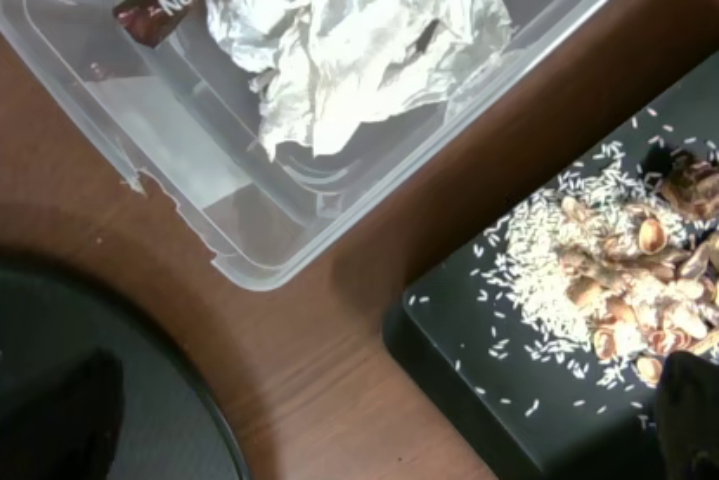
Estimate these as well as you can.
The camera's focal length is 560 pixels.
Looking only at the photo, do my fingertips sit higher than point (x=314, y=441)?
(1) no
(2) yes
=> 2
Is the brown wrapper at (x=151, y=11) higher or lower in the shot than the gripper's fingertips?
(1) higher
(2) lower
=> 1
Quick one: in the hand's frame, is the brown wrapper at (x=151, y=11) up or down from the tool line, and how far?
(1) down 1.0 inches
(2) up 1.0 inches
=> 2
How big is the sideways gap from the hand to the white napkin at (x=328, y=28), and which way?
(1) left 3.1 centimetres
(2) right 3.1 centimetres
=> 1
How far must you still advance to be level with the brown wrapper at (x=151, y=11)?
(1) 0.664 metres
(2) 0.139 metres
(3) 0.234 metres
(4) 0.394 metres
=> 3
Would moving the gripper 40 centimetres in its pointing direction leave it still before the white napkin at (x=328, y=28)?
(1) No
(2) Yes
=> 1
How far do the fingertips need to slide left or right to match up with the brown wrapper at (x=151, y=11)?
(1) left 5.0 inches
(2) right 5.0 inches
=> 1
